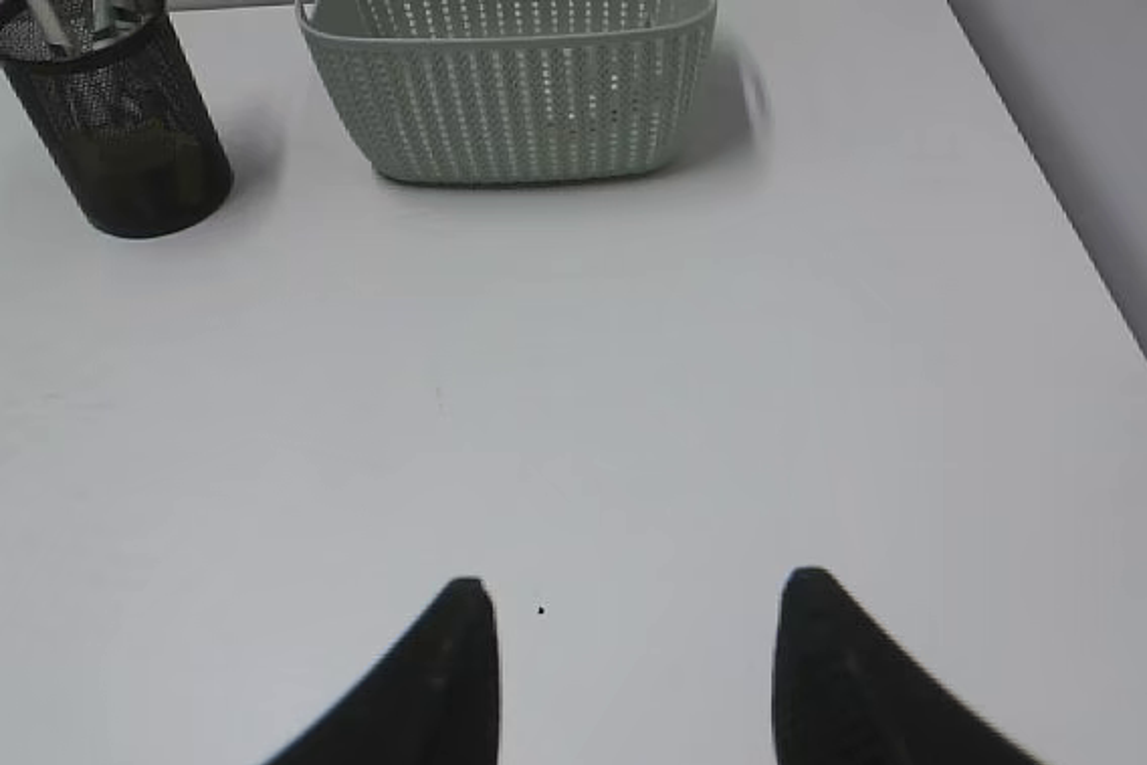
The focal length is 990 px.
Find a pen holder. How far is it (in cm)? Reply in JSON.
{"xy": [124, 140], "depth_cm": 46.3}
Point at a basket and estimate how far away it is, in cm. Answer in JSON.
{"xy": [507, 91], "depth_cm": 46.1}
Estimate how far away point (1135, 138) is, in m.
0.482
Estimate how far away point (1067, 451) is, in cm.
41.1
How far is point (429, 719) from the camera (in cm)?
8.6
